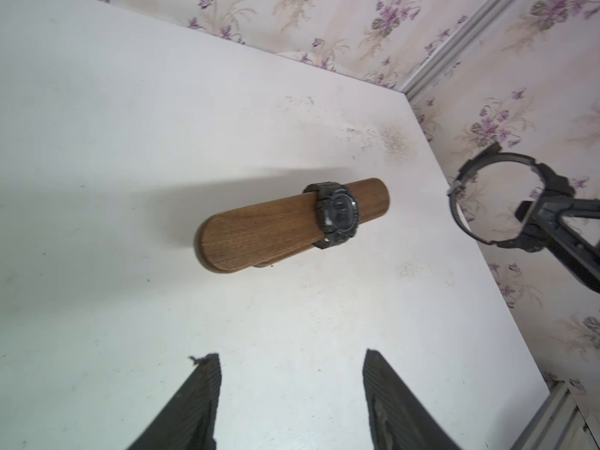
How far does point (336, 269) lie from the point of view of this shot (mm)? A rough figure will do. 359
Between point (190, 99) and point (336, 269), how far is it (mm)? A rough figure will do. 301
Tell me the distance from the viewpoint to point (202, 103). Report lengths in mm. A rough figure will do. 352
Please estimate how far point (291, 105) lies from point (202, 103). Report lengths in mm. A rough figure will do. 159
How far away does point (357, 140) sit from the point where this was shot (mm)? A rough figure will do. 504
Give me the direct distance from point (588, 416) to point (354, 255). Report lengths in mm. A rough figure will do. 597
